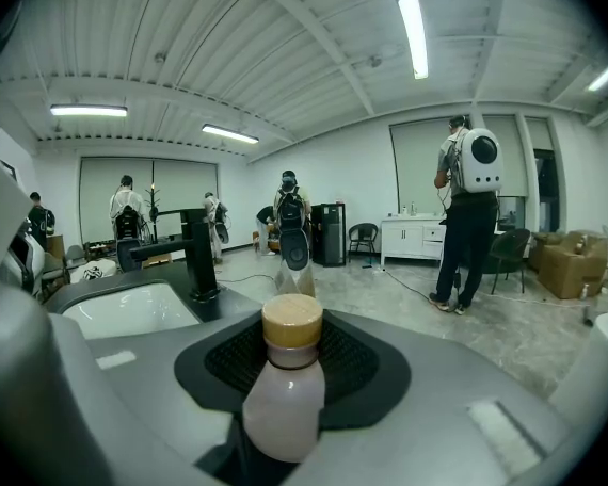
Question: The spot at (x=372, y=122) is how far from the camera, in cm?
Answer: 254.0 centimetres

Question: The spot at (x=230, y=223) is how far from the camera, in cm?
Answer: 432.6 centimetres

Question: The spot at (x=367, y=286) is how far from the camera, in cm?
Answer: 181.1 centimetres

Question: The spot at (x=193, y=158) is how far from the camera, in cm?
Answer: 323.3 centimetres

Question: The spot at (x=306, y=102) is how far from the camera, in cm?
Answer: 219.6 centimetres

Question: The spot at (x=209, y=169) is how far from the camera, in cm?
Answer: 373.3 centimetres

